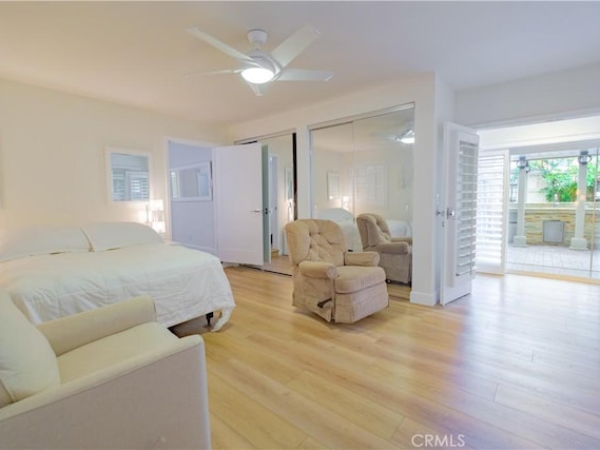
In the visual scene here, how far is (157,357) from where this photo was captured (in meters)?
1.10

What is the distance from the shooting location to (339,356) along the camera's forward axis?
2.33m

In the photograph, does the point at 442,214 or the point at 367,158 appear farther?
the point at 367,158

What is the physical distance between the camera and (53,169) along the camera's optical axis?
3487 millimetres

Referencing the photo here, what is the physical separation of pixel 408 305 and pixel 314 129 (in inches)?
105

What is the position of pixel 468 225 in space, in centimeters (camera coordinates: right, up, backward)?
(202, 0, -377)

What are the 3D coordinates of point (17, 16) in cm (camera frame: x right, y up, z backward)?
(-197, 145, -208)

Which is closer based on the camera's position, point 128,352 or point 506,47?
point 128,352

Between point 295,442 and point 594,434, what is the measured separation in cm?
148

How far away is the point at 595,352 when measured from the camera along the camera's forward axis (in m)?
2.39

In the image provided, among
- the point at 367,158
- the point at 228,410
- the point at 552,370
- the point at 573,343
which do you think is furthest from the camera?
the point at 367,158

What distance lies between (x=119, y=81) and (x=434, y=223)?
377 cm

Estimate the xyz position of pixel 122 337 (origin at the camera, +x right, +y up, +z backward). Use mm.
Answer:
(-906, -576, -1541)

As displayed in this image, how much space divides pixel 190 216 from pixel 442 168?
4.95 metres

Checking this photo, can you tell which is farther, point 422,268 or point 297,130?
point 297,130

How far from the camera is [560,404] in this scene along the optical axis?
1803 mm

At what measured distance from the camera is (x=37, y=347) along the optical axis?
1076mm

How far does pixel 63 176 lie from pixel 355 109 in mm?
3648

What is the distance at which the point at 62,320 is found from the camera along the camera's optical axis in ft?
5.03

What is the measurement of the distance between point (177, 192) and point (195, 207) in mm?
635

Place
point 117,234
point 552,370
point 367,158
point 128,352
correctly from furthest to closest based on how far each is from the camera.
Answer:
1. point 367,158
2. point 117,234
3. point 552,370
4. point 128,352

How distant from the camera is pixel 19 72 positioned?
2.97m

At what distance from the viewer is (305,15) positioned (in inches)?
85.8
